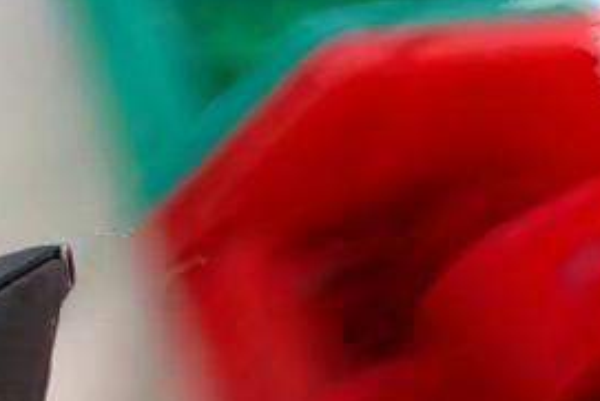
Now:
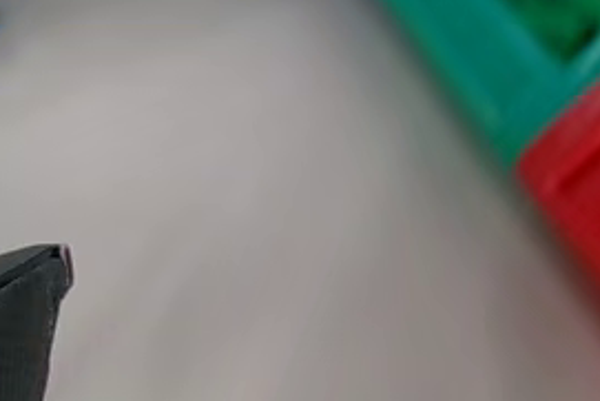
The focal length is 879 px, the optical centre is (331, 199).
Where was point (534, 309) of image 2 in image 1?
[160, 399]
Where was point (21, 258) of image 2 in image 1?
on the gripper
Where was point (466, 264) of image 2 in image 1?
[97, 343]
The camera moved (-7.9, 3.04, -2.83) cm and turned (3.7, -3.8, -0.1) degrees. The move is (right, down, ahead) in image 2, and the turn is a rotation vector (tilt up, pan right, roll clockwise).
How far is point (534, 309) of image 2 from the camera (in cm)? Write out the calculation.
Match in image 1: (160, 399)
Lens distortion: small
With the camera's turn undone = (160, 399) rotated by (-3.7, 3.8, 0.1) degrees = (217, 457)
Parallax in x = 217 − 534 = -317 px
Pixels from centre = 217 − 331 = -114 px
Depth = (focal length × move right − pixels from centre × move ahead) ÷ parallax = (879 × (-7.9) − (-114) × (-2.83)) ÷ (-317) = (-6944.1 − 322.62) ÷ (-317) = -7266.72 ÷ (-317) = 22.9 cm
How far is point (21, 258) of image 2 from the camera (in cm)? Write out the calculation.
Match in image 1: it moves with the camera, so can't triangulate
Estimated depth ≈ 9.3 cm
